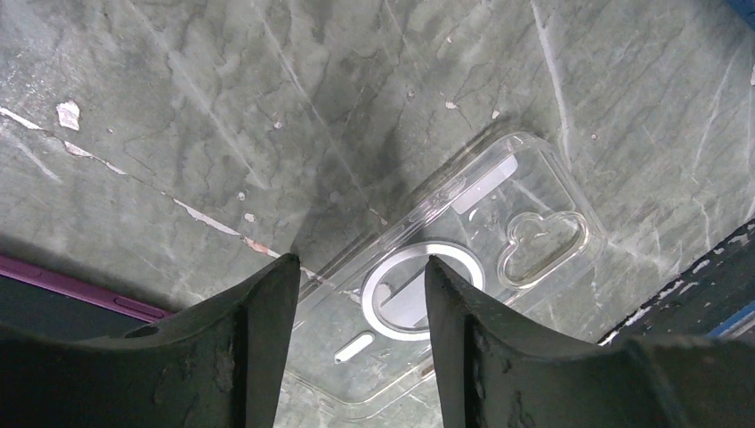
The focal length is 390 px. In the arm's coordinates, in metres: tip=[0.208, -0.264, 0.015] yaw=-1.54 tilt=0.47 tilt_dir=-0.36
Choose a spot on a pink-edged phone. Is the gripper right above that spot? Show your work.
Pink-edged phone: pixel (53, 305)
Going straight down, the gripper lands at: (358, 252)
Gap right in the picture ~ -0.109 m
Gap up in the picture ~ -0.006 m
Picture right, in the arm's axes = (cos(yaw), sin(yaw)) = (cos(-1.54), sin(-1.54)) = (0.031, -1.000)
Picture up, in the arm's axes = (-sin(yaw), cos(yaw)) = (1.000, 0.031)
Move = gap right * picture right + gap up * picture up = -0.109 * (0.031, -1.000) + (-0.006) * (1.000, 0.031) = (-0.009, 0.109) m
Target = tip + move = (0.208, -0.264) + (-0.009, 0.109) = (0.199, -0.155) m
Length of the move = sqrt((-0.009)**2 + 0.109**2) = 0.109 m
Lined up (within 0.02 m)? 0.109 >= 0.02, so no
